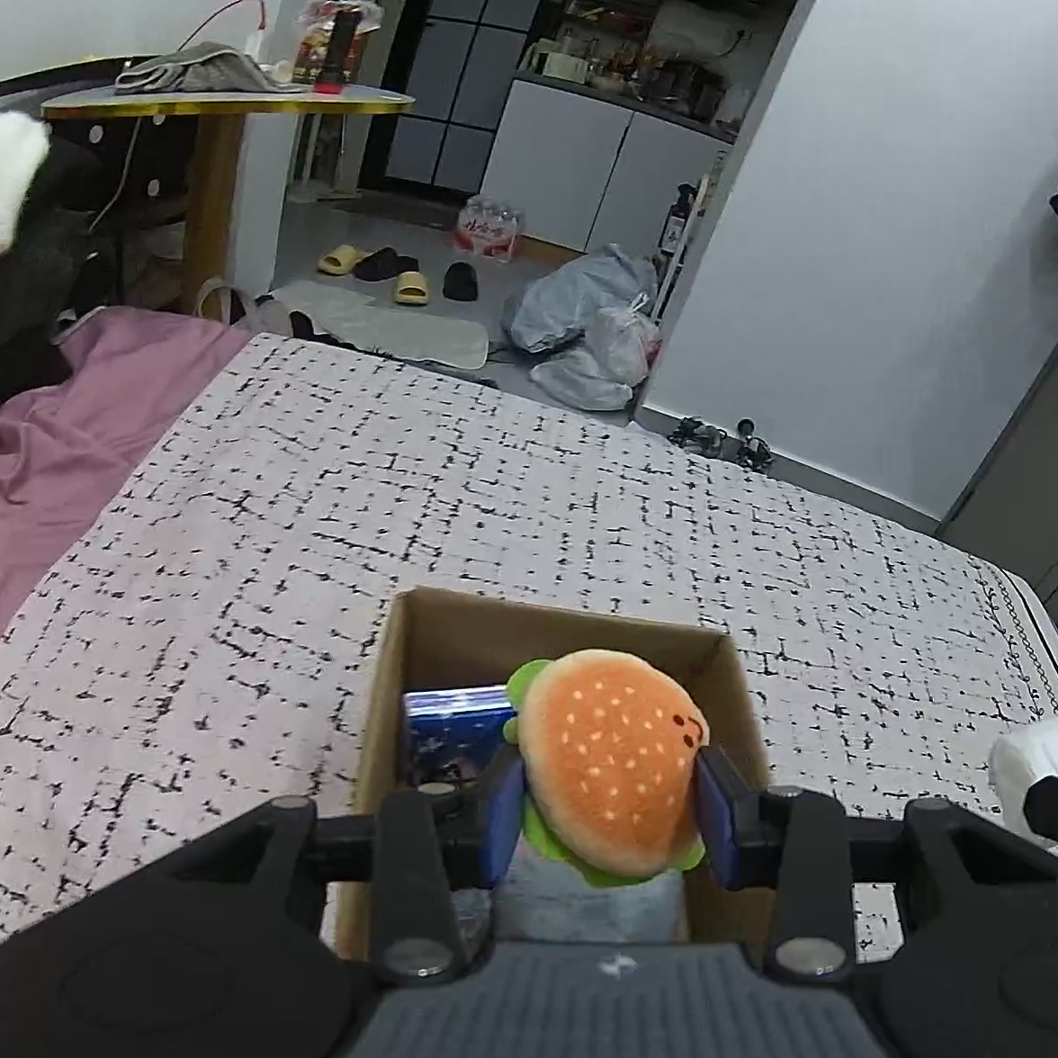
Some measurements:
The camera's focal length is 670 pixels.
distance camera the burger plush
A. 8.6 in B. 13.4 in C. 5.5 in D. 20.9 in
Answer:
C
Edge to edge, how wide is the burger plush?
A. 0.4 in B. 0.2 in C. 1.4 in D. 0.7 in
Answer:
C
What's the depth of the pink sheet located at 67,432 in this frame?
A. 15.7 in B. 22.1 in
Answer:
A
